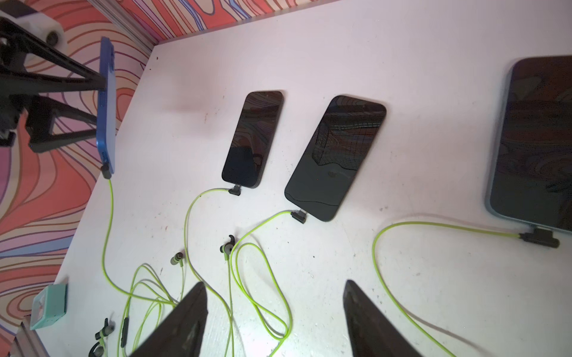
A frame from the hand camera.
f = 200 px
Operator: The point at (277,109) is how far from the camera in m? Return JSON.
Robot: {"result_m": 0.310}
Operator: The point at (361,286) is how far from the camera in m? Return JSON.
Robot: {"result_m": 0.207}
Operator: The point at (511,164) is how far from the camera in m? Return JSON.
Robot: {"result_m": 0.179}
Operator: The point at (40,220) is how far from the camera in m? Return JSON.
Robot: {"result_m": 0.464}
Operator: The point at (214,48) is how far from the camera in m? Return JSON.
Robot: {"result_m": 0.442}
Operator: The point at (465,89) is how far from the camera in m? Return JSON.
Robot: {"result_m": 0.217}
